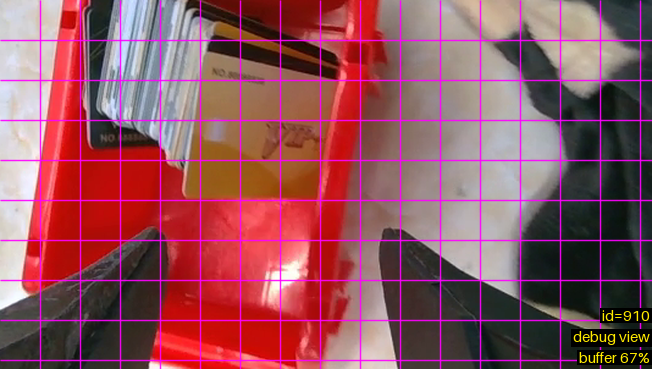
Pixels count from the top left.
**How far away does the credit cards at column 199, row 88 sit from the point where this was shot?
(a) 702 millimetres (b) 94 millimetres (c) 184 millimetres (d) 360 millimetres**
c

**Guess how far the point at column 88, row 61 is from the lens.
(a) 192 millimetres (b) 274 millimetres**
a

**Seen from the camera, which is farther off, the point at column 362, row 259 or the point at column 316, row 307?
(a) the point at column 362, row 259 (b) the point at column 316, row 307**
a

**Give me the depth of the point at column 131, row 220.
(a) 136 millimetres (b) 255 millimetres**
b

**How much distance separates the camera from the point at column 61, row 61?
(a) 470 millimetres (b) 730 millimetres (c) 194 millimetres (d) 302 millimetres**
c

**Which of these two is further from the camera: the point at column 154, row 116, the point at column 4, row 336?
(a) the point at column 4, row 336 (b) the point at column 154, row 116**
b

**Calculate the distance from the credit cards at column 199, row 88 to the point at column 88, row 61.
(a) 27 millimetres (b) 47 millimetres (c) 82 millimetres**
b

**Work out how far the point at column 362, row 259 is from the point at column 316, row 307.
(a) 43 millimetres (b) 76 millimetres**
b

